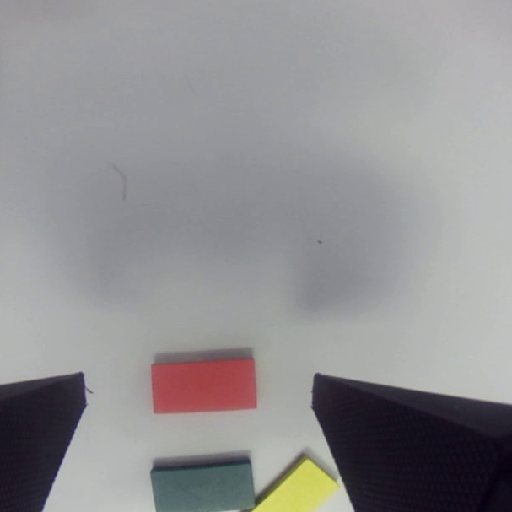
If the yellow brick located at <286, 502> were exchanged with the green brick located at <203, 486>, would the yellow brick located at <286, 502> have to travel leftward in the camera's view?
yes
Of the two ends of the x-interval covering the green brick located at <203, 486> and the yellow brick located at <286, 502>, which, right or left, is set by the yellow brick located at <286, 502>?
right
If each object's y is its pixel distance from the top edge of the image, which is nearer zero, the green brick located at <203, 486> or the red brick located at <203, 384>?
the red brick
